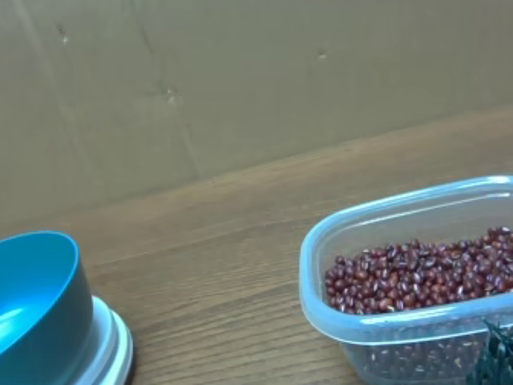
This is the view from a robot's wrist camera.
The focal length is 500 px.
the round blue bowl @ 12,291 left/right from fingers (m): 0.186 to the left
